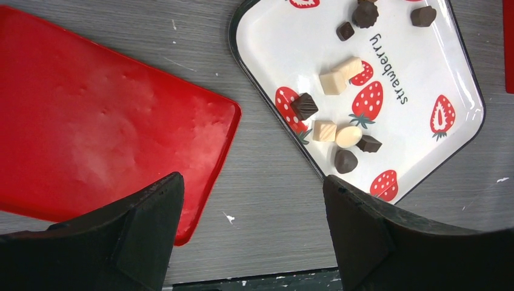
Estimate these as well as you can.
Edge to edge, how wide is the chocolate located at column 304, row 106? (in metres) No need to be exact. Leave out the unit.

0.03

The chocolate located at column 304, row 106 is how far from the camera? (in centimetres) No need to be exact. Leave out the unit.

32

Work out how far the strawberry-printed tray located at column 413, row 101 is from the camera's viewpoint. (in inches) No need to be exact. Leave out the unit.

15

